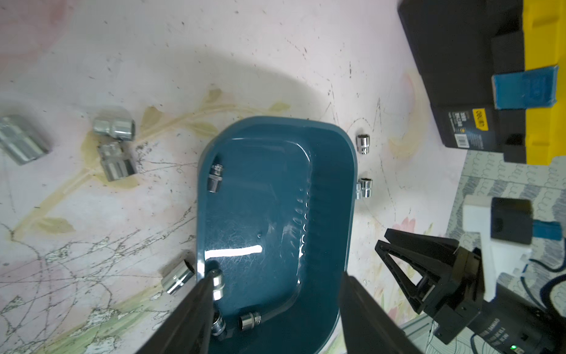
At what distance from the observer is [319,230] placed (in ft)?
0.881

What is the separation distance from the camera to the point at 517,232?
0.617 ft

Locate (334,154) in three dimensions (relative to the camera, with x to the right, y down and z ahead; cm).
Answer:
(5.8, -2.4, 23.4)

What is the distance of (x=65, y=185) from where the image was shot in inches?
5.80

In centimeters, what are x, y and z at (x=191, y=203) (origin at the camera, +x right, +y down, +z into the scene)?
(-9.0, 2.4, 19.9)

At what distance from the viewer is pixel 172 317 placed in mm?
70

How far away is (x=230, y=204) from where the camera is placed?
219 mm

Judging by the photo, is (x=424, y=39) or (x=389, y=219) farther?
(x=389, y=219)

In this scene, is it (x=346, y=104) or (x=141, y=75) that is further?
(x=346, y=104)

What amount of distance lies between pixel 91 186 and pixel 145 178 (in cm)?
3.6

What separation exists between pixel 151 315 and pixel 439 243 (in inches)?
13.39

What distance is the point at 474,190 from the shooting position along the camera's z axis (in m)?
0.632

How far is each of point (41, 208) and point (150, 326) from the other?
0.443 feet

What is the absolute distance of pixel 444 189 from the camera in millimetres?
544

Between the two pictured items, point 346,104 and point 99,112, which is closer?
point 99,112

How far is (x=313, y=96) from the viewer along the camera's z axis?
0.259 m

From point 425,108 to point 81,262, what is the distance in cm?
54.8
